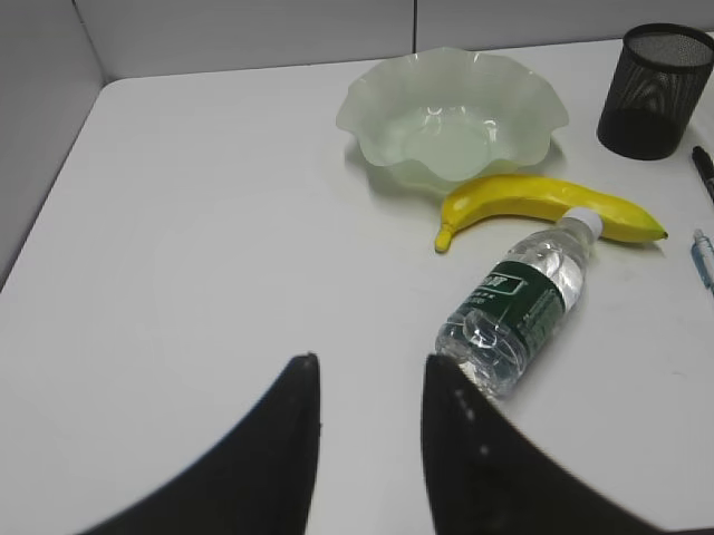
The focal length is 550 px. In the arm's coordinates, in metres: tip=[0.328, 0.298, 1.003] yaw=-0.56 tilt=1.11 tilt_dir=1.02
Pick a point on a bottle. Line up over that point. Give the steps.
Bottle: at (502, 326)
Where the gripper would land: below the picture
Gap right in the picture ≈ 0.084 m
Gap up in the picture ≈ 0.145 m
Picture right, in the arm's axes = (cos(yaw), sin(yaw)) = (cos(-0.56), sin(-0.56)) = (0.847, -0.531)
Picture up, in the arm's axes = (-sin(yaw), cos(yaw)) = (0.531, 0.847)
Move = gap right × picture right + gap up × picture up = 0.084 × (0.847, -0.531) + 0.145 × (0.531, 0.847) = (0.148, 0.078) m
Goal = tip + move = (0.328, 0.298) + (0.148, 0.078) = (0.476, 0.376) m
Distance to move = √(0.148² + 0.078²) = 0.167 m
Already lined up (within 0.02 m)? 0.167 ≥ 0.02, so no
